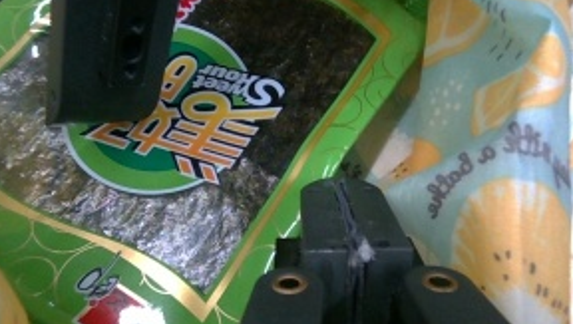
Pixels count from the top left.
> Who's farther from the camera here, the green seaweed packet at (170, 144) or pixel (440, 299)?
green seaweed packet at (170, 144)
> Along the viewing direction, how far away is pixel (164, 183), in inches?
4.4
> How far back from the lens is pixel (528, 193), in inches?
3.2
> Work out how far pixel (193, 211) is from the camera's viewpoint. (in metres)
0.109
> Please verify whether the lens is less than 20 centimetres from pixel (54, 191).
Yes.
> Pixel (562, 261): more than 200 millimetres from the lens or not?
No.
